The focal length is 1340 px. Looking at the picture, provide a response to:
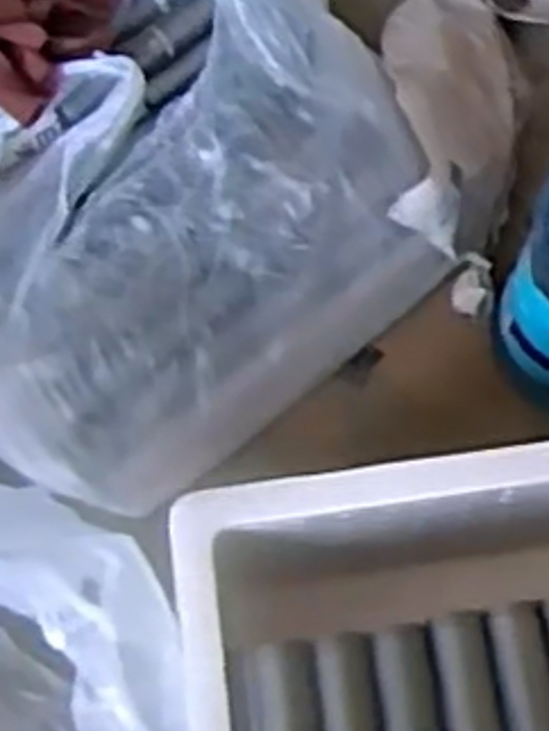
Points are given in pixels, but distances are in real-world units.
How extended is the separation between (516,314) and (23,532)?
0.31 metres

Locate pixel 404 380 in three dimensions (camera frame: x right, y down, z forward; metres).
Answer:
(0.081, 0.009, 0.830)

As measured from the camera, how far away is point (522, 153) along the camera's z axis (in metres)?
0.92

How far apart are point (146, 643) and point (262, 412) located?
0.508 ft

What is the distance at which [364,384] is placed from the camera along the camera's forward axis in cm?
82.8

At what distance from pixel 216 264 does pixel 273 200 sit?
2.00 inches

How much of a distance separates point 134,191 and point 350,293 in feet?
0.46

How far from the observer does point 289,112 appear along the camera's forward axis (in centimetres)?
78.7

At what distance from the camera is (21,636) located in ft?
2.52

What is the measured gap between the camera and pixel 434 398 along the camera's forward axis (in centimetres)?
83.3

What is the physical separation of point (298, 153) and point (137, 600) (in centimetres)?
27.0

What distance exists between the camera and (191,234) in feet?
2.50

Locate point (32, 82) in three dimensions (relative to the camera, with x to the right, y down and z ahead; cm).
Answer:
(-14.4, -16.9, 79.5)

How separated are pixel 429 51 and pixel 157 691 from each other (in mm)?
420

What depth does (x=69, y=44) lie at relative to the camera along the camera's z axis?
80.4 cm

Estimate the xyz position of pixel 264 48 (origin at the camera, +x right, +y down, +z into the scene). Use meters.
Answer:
(-0.007, -0.194, 0.805)

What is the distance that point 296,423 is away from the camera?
0.81m

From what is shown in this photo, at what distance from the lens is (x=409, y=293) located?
2.650 feet
